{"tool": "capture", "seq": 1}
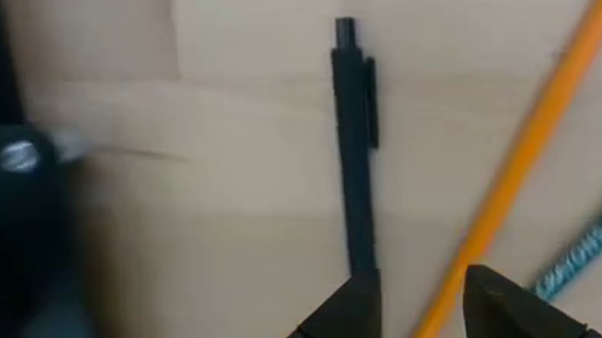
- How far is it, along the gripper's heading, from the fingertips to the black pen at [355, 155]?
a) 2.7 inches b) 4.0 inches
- a)
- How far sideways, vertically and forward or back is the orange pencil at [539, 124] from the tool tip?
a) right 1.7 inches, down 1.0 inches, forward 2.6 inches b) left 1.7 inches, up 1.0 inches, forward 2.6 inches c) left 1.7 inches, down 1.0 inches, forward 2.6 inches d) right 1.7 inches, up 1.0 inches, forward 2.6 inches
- d)
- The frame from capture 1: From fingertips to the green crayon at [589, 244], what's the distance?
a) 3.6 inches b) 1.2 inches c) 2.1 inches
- a)
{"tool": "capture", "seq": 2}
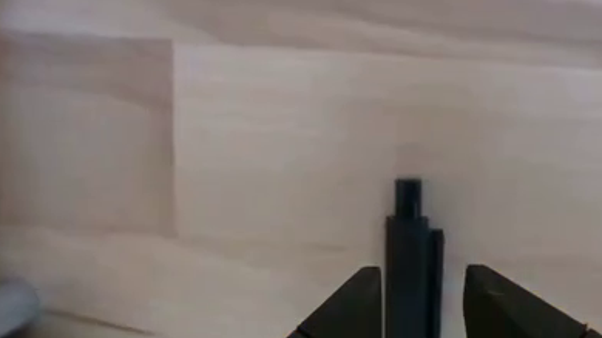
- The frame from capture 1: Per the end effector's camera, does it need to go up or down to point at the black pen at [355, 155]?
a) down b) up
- b)
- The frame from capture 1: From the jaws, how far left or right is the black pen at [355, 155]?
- left 0.6 inches
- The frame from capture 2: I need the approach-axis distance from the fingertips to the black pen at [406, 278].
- 0.4 inches
